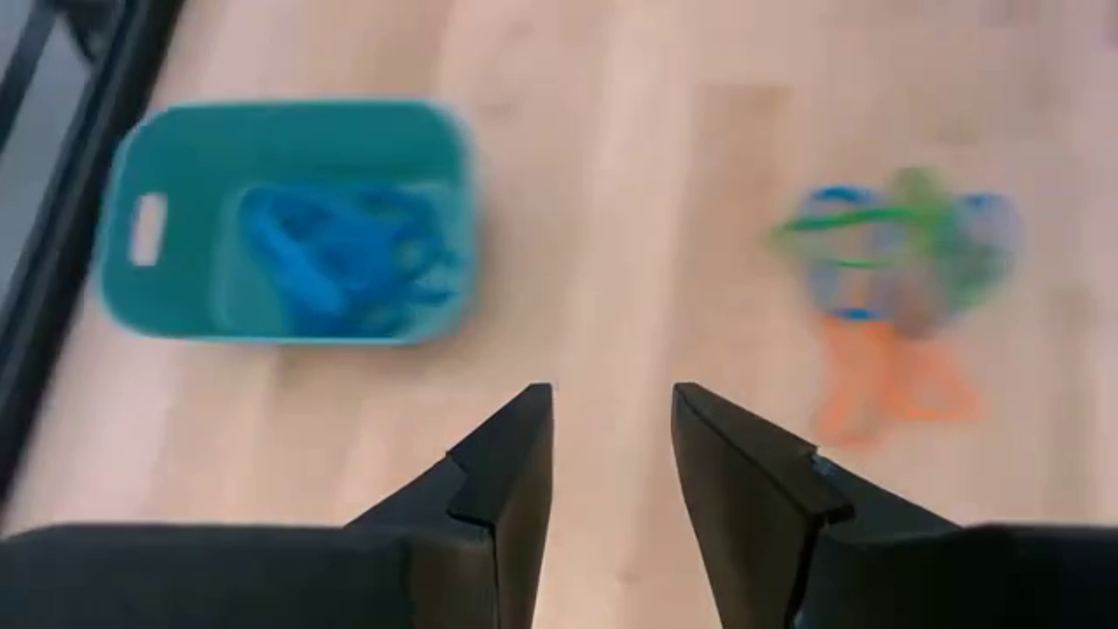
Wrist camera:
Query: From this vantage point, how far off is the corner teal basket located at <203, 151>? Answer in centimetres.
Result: 26.7 centimetres.
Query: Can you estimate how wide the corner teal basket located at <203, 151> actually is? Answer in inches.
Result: 4.3 inches wide.
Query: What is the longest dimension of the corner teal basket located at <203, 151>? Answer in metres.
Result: I'd guess 0.157 metres.
